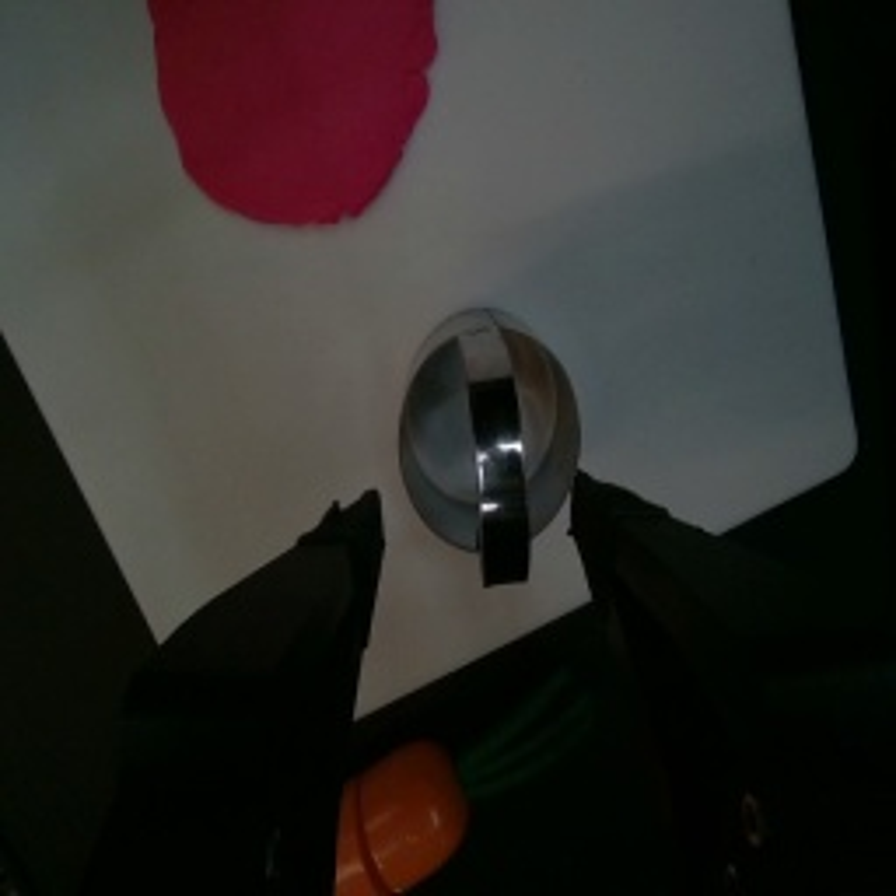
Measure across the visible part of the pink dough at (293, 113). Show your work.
Real size ≈ 7.5 cm
Edge pixels: (166, 113), (421, 113)
Apparent size = 421 - 166 = 255 px
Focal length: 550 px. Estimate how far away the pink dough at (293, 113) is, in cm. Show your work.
Depth = focal length × real size / apparent size = 550 × 7.5 / 255 = 16.2 cm
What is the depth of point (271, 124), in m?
0.163
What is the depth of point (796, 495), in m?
0.205
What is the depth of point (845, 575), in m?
0.216
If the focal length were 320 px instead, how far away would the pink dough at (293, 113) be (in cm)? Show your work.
Depth = focal length × real size / apparent size = 320 × 7.5 / 255 = 9.4 cm
